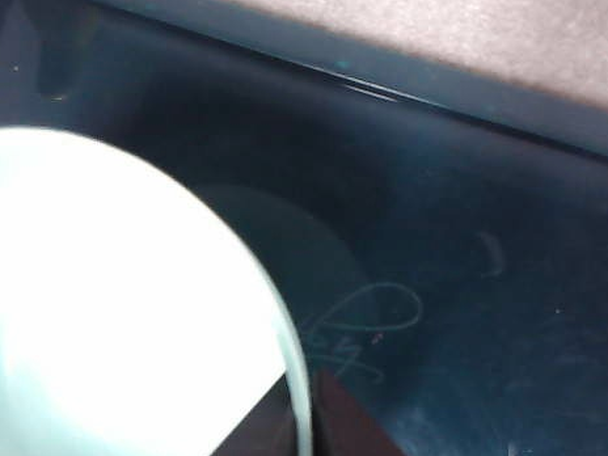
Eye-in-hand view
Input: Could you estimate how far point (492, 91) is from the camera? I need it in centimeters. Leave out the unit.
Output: 14.8
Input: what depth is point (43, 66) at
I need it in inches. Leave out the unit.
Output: 7.0
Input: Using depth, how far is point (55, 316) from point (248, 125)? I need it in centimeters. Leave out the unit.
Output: 7.2
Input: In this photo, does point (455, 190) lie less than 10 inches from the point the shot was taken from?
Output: yes
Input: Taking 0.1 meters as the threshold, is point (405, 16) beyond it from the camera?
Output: yes
